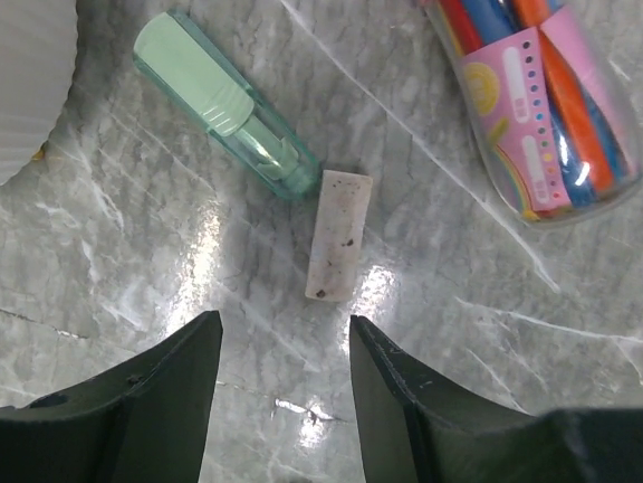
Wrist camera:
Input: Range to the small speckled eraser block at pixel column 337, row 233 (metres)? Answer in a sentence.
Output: In camera coordinates, the small speckled eraser block at pixel column 337, row 233 has a depth of 0.181 m.
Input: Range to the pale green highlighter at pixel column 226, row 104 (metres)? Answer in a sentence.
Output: In camera coordinates, the pale green highlighter at pixel column 226, row 104 has a depth of 0.166 m.
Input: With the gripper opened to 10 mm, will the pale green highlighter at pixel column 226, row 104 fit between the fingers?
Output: No.
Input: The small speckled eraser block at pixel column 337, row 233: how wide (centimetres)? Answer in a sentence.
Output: The breadth of the small speckled eraser block at pixel column 337, row 233 is about 2.0 cm.
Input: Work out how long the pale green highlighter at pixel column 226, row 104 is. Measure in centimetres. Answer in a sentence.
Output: The length of the pale green highlighter at pixel column 226, row 104 is about 8.6 cm.
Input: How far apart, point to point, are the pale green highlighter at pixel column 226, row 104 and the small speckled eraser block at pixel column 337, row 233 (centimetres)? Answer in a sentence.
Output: The distance separating the pale green highlighter at pixel column 226, row 104 and the small speckled eraser block at pixel column 337, row 233 is roughly 6.6 cm.
